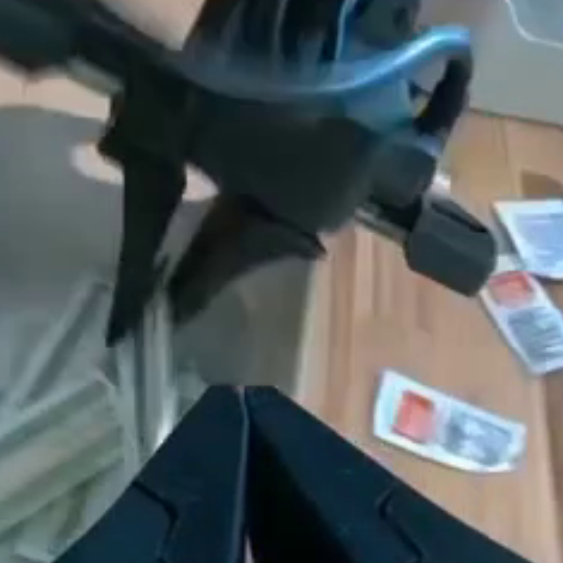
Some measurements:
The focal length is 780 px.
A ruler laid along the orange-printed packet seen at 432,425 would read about 0.061 meters.
